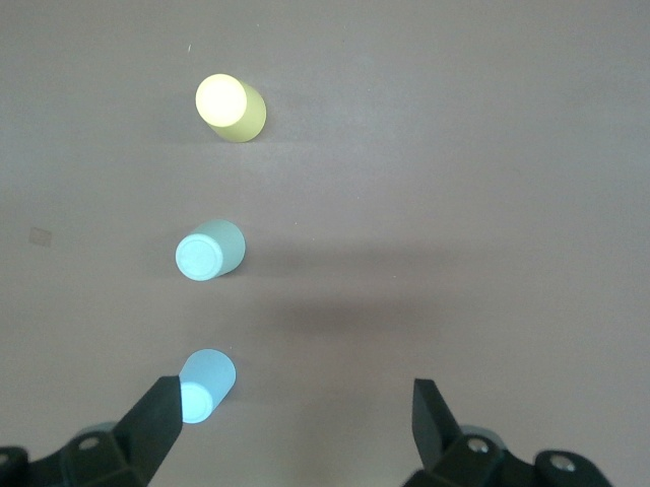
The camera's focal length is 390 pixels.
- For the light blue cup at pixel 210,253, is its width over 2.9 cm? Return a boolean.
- true
